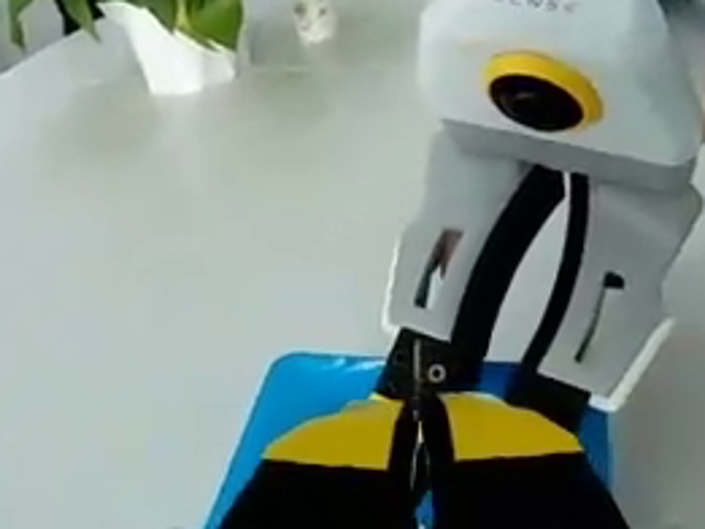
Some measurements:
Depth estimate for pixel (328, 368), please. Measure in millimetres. 216
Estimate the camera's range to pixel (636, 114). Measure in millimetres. 112
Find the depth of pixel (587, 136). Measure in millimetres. 127
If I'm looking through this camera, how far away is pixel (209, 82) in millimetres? 613
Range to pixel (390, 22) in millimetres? 710
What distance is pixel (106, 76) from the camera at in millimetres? 731
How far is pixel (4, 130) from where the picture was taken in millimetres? 641
